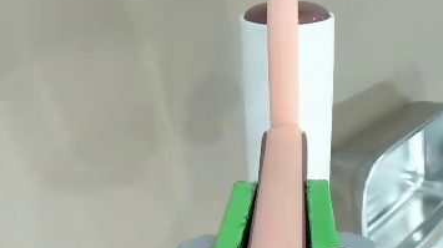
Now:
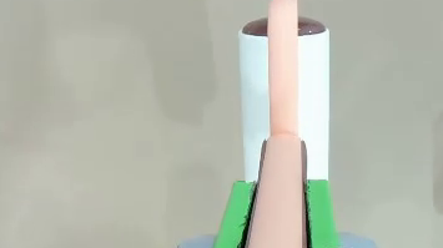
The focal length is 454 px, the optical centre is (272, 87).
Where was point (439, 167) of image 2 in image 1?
hidden
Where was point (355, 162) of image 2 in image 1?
out of view
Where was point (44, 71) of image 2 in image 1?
out of view
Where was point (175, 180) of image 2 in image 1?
out of view
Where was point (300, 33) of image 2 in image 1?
moved
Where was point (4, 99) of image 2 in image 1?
out of view
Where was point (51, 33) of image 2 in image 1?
out of view
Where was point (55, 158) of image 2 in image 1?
out of view
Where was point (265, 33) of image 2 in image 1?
moved
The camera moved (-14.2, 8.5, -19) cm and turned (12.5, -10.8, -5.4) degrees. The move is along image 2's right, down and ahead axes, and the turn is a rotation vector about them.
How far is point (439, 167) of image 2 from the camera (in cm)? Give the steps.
In image 1: hidden, so can't triangulate
Depth by eye ≈ 50.2 cm
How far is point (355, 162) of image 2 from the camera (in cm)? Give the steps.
In image 1: out of view, so can't triangulate
Depth by eye ≈ 43.4 cm
